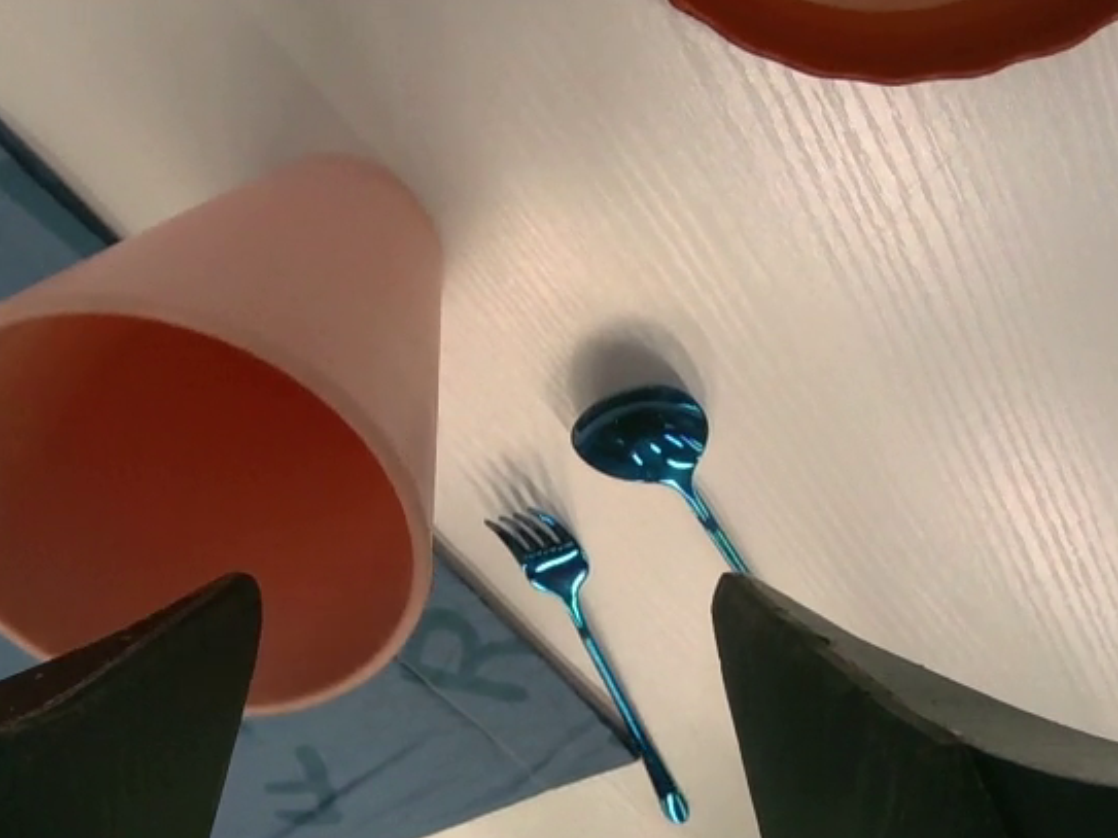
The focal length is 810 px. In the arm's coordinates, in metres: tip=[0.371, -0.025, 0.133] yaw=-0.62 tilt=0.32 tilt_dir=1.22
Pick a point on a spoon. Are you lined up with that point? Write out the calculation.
Spoon: at (639, 435)
Where the gripper would land: (521, 336)
Error right in the picture ~ 0.037 m
Error up in the picture ~ -0.025 m
Picture right, in the arm's axes = (cos(yaw), sin(yaw)) = (cos(-0.62), sin(-0.62)) = (0.814, -0.581)
Picture up, in the arm's axes = (-sin(yaw), cos(yaw)) = (0.581, 0.814)
Move = error right * picture right + error up * picture up = 0.037 * (0.814, -0.581) + (-0.025) * (0.581, 0.814) = (0.016, -0.042) m
Target = tip + move = (0.371, -0.025) + (0.016, -0.042) = (0.387, -0.067) m
Distance to move = sqrt(0.016**2 + (-0.042)**2) = 0.045 m
Lined up (within 0.02 m)? 0.045 >= 0.02, so no
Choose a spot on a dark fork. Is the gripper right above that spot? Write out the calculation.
Dark fork: at (542, 546)
Where the gripper would land: (521, 336)
Error right in the picture ~ 0.010 m
Error up in the picture ~ -0.081 m
Picture right, in the arm's axes = (cos(yaw), sin(yaw)) = (cos(-0.62), sin(-0.62)) = (0.814, -0.581)
Picture up, in the arm's axes = (-sin(yaw), cos(yaw)) = (0.581, 0.814)
Move = error right * picture right + error up * picture up = 0.010 * (0.814, -0.581) + (-0.081) * (0.581, 0.814) = (-0.039, -0.072) m
Target = tip + move = (0.371, -0.025) + (-0.039, -0.072) = (0.332, -0.097) m
Distance to move = sqrt((-0.039)**2 + (-0.072)**2) = 0.082 m
Lined up (within 0.02 m)? 0.082 >= 0.02, so no
